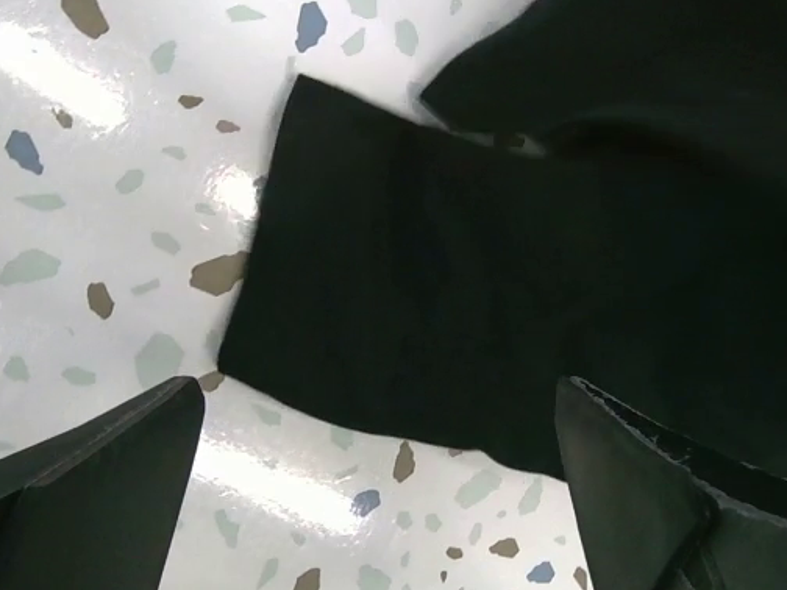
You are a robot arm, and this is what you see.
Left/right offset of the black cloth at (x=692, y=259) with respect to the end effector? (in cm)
right: 14.1
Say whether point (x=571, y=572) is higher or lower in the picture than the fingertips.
lower
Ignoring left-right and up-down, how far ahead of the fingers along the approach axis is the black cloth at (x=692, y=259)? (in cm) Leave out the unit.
11.7
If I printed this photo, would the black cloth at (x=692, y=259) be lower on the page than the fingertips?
no
